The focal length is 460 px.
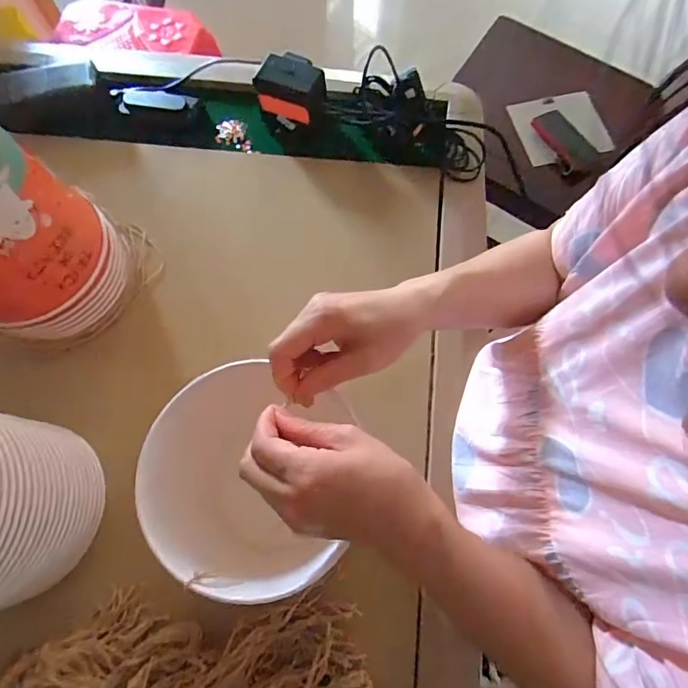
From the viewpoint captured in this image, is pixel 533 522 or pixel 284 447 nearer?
pixel 284 447

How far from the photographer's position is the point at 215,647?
37.8 centimetres

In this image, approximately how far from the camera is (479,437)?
1.389 feet

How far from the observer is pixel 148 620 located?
394 mm

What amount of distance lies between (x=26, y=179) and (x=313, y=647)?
465 millimetres

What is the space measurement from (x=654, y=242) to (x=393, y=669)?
0.400m

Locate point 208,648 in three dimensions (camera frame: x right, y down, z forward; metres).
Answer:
(-0.112, 0.252, 0.376)

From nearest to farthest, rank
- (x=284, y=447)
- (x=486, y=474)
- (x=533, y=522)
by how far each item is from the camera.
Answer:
1. (x=284, y=447)
2. (x=533, y=522)
3. (x=486, y=474)

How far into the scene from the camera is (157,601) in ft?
1.332

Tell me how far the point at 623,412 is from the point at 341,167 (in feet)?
1.395

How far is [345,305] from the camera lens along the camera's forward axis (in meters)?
0.313

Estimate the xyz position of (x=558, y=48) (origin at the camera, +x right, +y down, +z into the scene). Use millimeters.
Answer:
(519, -715, 1101)

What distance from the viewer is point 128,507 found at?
0.570m

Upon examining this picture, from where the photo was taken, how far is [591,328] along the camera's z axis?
12.91 inches

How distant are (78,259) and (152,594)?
31.8 cm

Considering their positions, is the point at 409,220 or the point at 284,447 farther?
the point at 409,220

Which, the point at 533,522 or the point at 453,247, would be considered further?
the point at 453,247

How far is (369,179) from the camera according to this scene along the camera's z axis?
569mm

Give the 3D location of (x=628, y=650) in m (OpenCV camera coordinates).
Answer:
(0.164, 0.177, 0.263)

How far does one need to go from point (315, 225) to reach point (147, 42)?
0.602 m

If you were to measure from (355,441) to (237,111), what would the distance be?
1.624 feet

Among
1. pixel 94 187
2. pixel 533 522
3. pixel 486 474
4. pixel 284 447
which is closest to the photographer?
pixel 284 447

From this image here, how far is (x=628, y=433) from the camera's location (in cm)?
28.5
